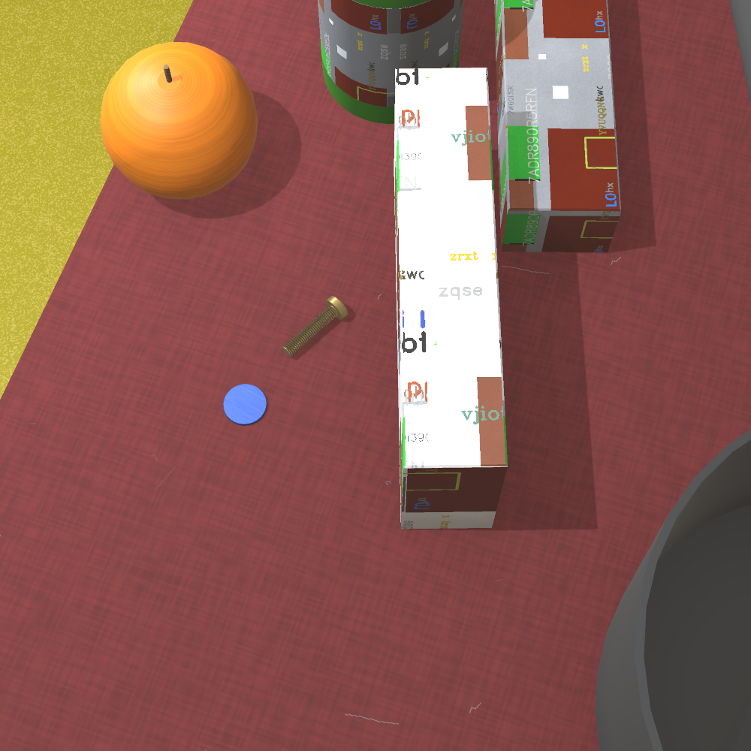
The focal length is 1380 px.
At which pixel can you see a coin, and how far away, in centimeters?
(245, 405), 61.8 centimeters

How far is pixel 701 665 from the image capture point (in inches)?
22.49

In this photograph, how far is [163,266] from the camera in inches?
25.48

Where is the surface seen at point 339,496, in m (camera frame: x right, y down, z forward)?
(-0.016, 0.053, 0.604)

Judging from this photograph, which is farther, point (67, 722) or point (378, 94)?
point (378, 94)

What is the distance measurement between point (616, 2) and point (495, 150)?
10.9cm

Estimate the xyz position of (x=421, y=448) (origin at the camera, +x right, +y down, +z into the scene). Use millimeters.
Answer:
(18, 28, 523)

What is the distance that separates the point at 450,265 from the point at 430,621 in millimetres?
151

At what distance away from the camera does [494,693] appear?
0.571m

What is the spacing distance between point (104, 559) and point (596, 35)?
32.9 cm

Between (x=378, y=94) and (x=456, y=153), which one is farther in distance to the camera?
(x=378, y=94)

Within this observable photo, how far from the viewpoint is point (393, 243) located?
0.651 m

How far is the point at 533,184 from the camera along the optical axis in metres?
0.616

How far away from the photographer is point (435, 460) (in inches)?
20.51

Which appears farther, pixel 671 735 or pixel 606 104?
pixel 606 104

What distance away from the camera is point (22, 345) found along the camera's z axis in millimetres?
1572

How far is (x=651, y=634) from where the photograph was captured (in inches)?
22.68

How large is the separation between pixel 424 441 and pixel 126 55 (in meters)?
1.314

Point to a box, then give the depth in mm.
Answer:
(447, 301), 546 mm
